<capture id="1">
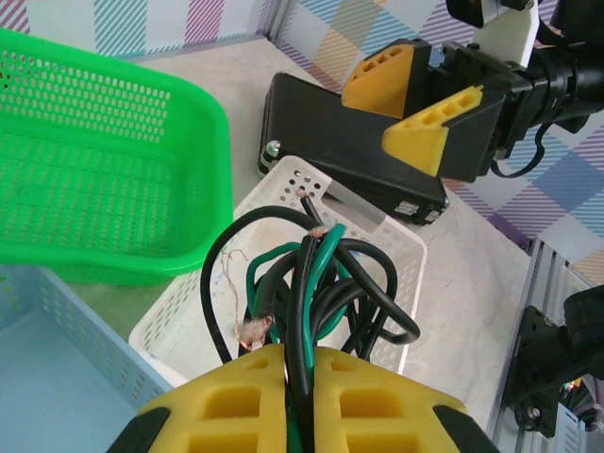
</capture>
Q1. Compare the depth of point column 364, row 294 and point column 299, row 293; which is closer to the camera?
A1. Point column 299, row 293

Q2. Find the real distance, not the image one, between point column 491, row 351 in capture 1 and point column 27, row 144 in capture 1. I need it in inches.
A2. 25.1 inches

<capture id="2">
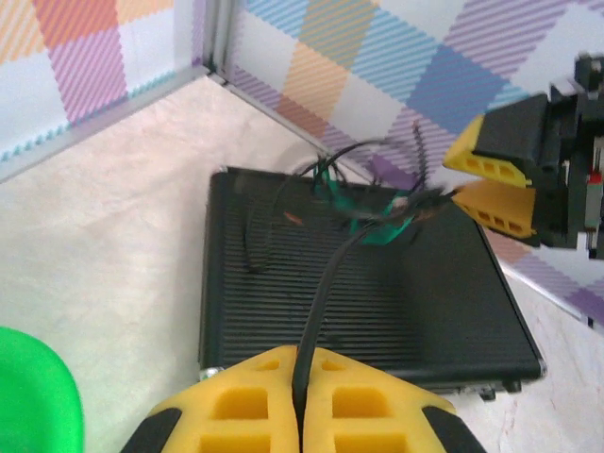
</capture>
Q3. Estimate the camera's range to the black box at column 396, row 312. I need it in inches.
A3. 12.3 inches

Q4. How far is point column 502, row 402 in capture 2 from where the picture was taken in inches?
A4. 14.3 inches

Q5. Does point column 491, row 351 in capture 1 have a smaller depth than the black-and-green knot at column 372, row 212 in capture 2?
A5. No

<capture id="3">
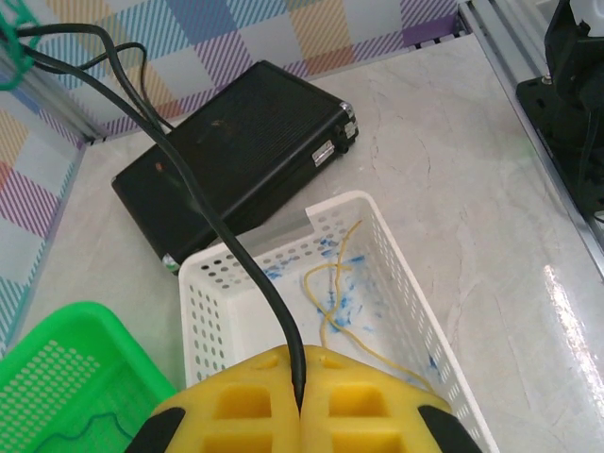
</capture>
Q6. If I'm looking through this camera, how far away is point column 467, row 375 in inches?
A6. 12.9 inches

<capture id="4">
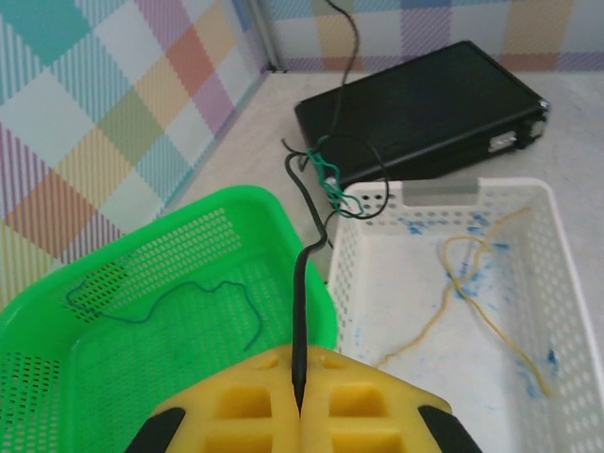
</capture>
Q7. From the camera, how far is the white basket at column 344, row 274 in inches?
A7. 16.1 inches

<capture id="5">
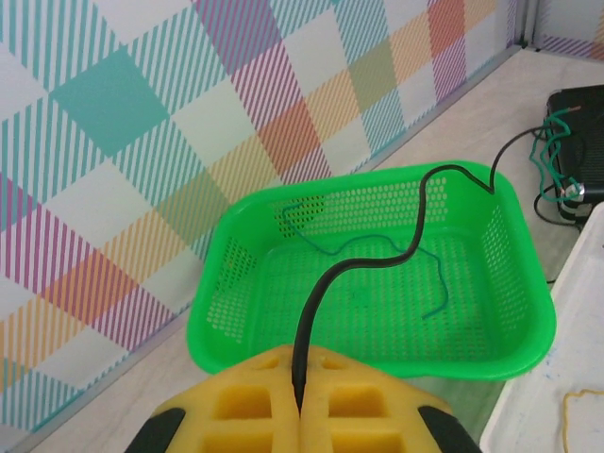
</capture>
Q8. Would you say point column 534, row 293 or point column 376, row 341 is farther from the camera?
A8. Point column 376, row 341

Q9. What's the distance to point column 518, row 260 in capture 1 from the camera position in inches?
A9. 26.4 inches

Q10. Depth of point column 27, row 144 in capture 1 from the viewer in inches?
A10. 16.3 inches

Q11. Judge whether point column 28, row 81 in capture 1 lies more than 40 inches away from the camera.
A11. No

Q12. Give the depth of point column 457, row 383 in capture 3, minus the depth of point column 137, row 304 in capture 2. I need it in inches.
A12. -2.3 inches

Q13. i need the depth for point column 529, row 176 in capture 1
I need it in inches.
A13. 27.8 inches

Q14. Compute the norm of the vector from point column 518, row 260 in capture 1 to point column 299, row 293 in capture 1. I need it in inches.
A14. 28.2 inches

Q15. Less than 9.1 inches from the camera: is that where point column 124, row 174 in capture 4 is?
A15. No

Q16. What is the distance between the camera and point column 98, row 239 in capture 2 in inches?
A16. 13.5 inches

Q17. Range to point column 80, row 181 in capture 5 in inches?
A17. 16.5 inches

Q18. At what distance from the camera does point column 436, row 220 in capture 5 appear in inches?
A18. 20.0 inches

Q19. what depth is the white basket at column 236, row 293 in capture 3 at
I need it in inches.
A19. 17.2 inches

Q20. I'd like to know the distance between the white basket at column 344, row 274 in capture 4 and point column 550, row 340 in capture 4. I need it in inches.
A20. 8.0 inches

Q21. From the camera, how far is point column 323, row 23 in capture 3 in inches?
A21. 24.1 inches

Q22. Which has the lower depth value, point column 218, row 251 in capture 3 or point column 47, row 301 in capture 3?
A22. Point column 218, row 251 in capture 3

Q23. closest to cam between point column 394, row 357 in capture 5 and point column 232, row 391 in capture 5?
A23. Point column 232, row 391 in capture 5

